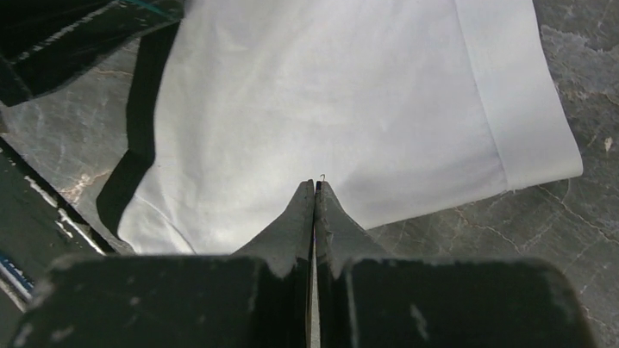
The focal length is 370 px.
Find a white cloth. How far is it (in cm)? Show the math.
Location: (357, 72)
Endpoints: (159, 96), (557, 96)
Apparent size = 557 - 159 = 398 px
Physical size ≈ 20.6 cm
Distance from the camera = focal length × physical size / apparent size = 370 × 20.6 / 398 = 19.2 cm
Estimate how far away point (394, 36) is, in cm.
18.2
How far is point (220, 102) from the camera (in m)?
0.207
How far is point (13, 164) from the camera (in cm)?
24.4
